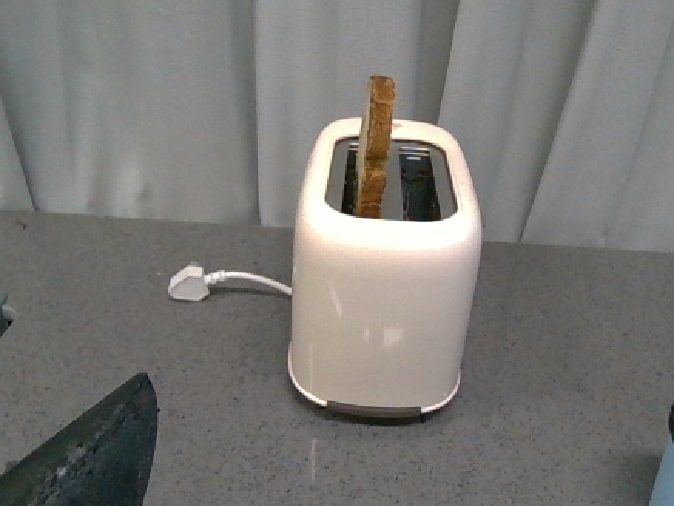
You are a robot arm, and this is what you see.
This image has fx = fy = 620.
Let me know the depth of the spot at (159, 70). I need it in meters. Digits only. 0.659
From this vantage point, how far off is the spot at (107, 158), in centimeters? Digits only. 72.3
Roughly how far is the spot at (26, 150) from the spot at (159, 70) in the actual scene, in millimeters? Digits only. 201
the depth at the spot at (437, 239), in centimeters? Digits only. 39.3
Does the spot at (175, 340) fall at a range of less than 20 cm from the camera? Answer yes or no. no
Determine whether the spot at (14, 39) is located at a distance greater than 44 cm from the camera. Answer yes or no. yes
